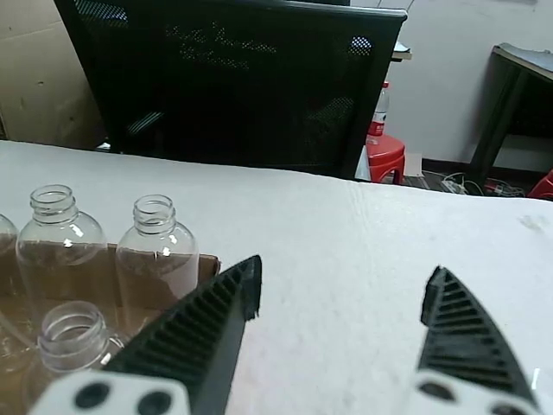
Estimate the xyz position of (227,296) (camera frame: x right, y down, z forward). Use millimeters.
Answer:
(-16, 25, 110)

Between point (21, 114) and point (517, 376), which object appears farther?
point (21, 114)

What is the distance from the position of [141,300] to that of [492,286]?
0.285m

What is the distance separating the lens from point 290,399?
0.232 metres

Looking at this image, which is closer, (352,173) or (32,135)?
(352,173)

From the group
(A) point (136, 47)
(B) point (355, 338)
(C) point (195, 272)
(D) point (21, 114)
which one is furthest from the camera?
(D) point (21, 114)

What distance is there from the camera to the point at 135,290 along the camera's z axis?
0.196 metres

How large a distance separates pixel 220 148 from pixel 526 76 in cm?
172.8

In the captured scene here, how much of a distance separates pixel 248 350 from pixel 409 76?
1956mm

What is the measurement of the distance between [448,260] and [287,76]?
1.042ft

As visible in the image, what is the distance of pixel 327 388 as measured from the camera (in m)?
0.240

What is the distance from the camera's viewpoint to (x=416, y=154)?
2.169 meters

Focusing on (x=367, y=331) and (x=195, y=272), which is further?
(x=367, y=331)

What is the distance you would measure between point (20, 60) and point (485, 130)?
6.554 feet

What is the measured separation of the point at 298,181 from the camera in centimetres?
45.2

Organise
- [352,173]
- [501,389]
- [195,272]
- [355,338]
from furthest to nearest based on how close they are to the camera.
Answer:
1. [352,173]
2. [355,338]
3. [195,272]
4. [501,389]

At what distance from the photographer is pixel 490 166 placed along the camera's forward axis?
2020 mm

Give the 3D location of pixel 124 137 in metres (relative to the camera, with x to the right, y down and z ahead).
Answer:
(-0.261, -0.115, 0.637)

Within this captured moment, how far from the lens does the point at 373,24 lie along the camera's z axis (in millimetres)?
456

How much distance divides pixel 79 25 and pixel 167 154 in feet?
0.695

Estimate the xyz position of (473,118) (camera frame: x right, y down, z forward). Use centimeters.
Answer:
(99.1, -46.6, 205.1)

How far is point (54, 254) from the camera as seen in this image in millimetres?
188

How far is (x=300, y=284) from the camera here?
31.4 centimetres
